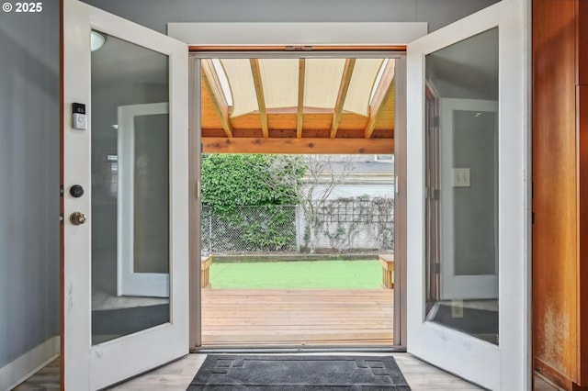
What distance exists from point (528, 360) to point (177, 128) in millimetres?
2138

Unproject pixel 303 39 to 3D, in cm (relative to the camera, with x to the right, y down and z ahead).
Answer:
(6, -95, 217)

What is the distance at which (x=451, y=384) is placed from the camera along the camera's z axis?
6.10ft

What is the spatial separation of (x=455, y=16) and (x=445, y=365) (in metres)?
2.05

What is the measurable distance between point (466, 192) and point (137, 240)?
187cm

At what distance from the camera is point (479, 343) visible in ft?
6.03

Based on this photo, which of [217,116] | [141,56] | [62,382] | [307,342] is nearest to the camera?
[62,382]

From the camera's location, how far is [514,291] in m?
1.71

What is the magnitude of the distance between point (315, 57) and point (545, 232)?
1651 millimetres

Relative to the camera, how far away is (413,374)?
1945mm

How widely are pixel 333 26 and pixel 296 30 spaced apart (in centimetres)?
23

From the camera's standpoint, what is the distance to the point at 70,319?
1.64m

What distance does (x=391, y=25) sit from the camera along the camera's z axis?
7.11ft

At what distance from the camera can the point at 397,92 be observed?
2.24 metres

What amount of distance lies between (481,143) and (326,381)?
1506 millimetres

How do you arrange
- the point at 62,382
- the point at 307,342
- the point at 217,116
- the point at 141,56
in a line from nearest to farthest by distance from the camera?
the point at 62,382 → the point at 141,56 → the point at 307,342 → the point at 217,116

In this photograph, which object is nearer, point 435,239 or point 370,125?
point 435,239

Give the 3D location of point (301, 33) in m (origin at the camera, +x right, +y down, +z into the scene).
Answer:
(0.05, -0.98, 2.17)

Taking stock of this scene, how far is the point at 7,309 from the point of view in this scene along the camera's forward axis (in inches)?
72.8

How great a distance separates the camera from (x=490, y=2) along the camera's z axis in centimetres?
219

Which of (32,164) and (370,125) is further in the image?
(370,125)

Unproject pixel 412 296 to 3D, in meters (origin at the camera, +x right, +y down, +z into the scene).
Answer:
(0.71, 0.61, 2.16)

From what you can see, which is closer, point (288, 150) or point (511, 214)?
point (511, 214)
